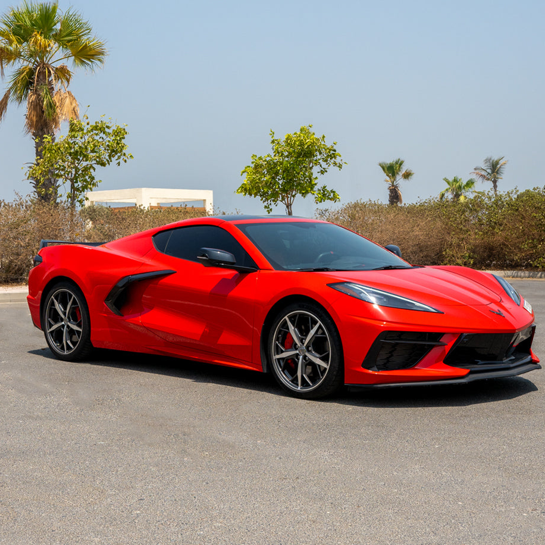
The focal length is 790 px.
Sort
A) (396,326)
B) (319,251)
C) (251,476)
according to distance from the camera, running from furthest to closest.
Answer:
(319,251)
(396,326)
(251,476)

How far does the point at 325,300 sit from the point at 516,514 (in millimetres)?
2568

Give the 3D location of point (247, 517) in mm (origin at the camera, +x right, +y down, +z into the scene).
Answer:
(-112, 1088, 3487)

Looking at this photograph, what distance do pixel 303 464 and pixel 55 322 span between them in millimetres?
4335

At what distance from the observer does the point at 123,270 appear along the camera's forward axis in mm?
7257

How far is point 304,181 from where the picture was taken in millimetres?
27719

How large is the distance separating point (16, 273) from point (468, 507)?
1630 cm

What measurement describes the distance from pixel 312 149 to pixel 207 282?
21550mm

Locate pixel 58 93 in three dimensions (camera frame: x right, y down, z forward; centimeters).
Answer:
(-660, -554, 2463)

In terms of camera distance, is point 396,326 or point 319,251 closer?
point 396,326

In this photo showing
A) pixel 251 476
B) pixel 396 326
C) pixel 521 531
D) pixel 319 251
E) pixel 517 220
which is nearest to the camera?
pixel 521 531

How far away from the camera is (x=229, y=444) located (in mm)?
4701

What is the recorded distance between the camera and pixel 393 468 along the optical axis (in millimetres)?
4207

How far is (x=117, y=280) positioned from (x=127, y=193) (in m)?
68.4

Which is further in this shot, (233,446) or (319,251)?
(319,251)

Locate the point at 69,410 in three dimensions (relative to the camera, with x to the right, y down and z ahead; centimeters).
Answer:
(-145, 98, 565)

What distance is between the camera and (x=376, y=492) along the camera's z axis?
382 cm

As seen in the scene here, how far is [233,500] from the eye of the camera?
3709mm

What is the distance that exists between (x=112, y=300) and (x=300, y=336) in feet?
6.92

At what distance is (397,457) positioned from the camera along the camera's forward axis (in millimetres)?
4406

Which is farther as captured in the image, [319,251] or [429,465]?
[319,251]

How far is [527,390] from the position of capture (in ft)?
20.4

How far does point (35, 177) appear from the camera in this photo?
964 inches
